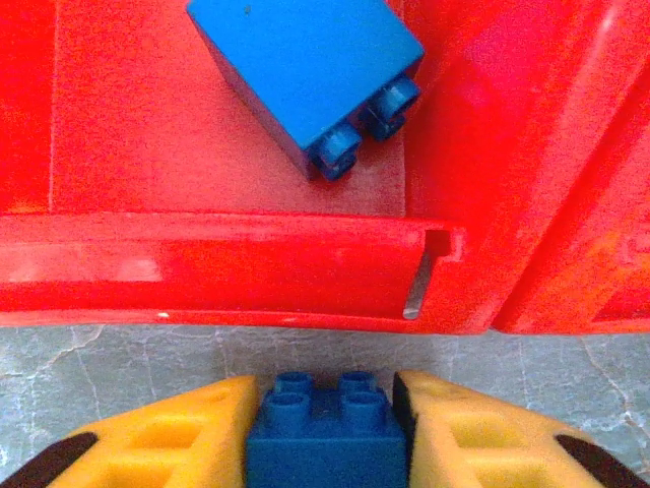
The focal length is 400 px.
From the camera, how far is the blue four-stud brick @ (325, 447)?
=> 7.5 cm
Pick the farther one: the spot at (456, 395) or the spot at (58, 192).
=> the spot at (58, 192)
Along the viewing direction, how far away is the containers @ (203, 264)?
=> 7.0 cm
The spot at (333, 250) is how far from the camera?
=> 6.7 cm
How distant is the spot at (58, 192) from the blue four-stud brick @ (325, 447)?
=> 9.6 cm
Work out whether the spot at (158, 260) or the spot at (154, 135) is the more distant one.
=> the spot at (154, 135)
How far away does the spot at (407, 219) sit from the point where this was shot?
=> 6.7 cm
